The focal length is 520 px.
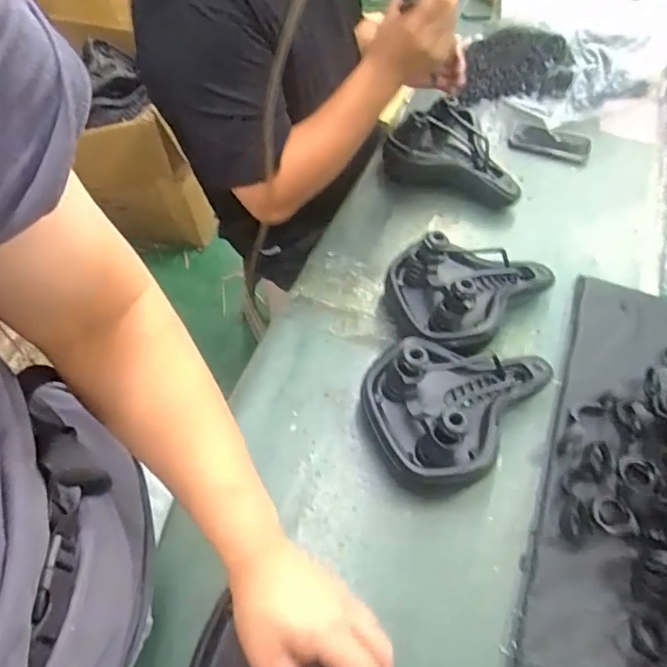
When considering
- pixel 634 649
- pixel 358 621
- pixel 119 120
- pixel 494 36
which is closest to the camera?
pixel 358 621

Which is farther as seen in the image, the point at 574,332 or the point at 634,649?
the point at 574,332

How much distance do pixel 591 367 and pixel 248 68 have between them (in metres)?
0.62

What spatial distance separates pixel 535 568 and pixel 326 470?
26.1cm

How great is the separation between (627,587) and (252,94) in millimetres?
758

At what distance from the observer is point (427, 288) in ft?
2.39

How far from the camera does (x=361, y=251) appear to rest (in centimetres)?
85.4

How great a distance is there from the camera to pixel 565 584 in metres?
0.56

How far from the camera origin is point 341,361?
2.376 feet

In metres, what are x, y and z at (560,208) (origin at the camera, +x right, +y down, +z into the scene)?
(0.399, -0.219, 0.909)

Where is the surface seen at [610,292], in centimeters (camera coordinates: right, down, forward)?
(41.1, -6.1, 76.8)

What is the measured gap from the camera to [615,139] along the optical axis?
1.03m

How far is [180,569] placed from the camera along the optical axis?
0.59m

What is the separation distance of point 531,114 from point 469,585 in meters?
0.91

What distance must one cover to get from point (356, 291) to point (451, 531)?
36.8 centimetres

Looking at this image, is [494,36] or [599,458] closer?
[599,458]

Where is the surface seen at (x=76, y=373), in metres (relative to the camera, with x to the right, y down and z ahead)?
(-0.169, 0.026, 0.340)

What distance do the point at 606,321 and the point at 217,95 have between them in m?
0.64

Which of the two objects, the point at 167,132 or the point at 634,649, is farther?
the point at 167,132

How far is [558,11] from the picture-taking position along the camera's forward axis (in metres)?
1.15

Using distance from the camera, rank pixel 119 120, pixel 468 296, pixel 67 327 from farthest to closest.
1. pixel 119 120
2. pixel 468 296
3. pixel 67 327

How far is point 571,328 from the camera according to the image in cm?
76.7

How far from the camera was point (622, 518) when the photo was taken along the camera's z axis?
558mm
